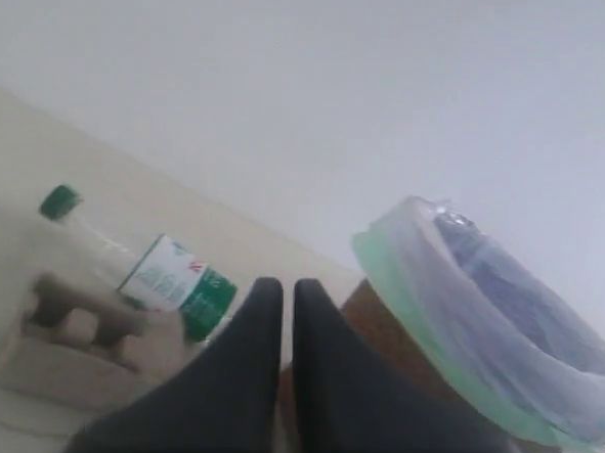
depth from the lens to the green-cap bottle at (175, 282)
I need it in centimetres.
46
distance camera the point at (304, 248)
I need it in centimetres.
80
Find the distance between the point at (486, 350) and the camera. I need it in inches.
12
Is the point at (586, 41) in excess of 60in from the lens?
No
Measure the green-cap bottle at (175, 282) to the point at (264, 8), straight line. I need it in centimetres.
35
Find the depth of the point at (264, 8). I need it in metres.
0.60
